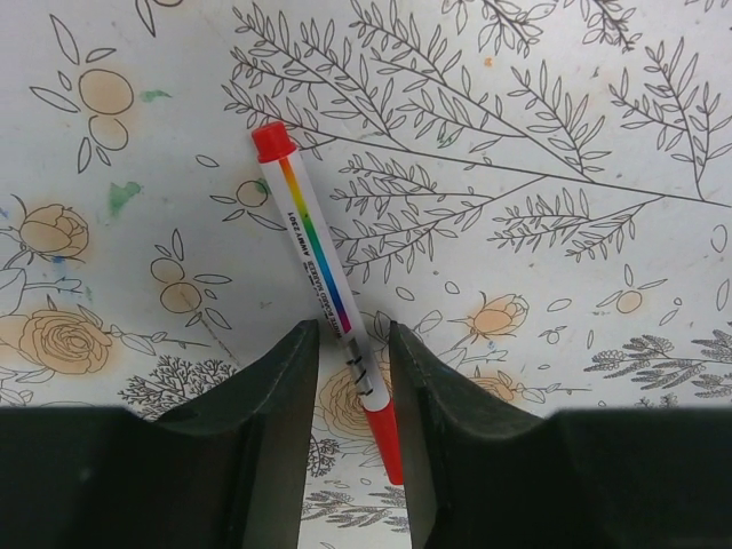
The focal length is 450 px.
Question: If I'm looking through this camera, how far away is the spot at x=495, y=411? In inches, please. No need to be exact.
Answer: 3 inches

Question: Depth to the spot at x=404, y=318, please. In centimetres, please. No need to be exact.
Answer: 15 centimetres

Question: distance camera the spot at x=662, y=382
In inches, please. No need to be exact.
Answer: 7 inches

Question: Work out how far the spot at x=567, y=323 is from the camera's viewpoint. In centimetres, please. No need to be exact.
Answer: 16 centimetres

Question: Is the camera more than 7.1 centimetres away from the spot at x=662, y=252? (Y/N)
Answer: Y

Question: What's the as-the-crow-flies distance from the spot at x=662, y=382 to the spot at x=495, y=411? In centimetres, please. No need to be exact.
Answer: 14 centimetres

